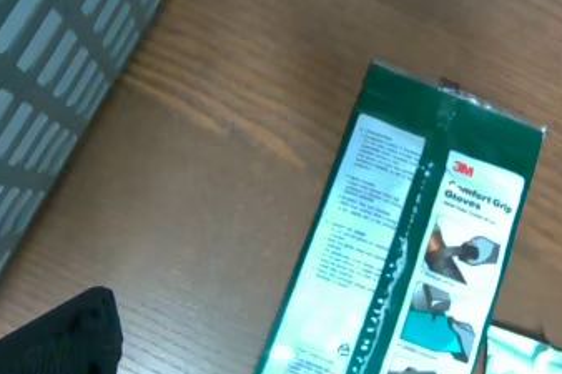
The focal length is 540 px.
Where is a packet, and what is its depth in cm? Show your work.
Position in the image: (368, 358)
Opposite edges: (307, 240), (491, 309)
Span in the image = sqrt((491 - 307)^2 + (309 - 240)^2) = 197 px
Real span: about 13.4 cm
Distance from the camera = focal length * real span / span in the image = 540 * 13.4 / 197 = 36.7 cm
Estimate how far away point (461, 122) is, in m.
0.397
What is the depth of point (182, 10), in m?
0.392
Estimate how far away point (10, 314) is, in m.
0.334
